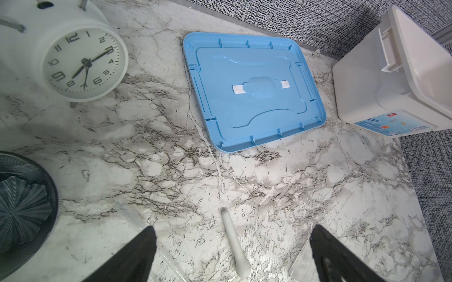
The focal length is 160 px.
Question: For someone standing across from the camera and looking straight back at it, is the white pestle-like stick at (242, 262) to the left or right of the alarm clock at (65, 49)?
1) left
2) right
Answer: 1)

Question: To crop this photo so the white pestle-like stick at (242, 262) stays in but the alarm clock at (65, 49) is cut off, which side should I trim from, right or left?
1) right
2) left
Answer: 2)

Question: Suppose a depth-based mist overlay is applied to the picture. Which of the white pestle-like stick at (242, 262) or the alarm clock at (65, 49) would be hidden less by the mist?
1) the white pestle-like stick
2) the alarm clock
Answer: 2)

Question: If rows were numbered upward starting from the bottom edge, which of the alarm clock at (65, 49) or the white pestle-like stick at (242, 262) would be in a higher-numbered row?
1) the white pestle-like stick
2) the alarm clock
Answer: 2)

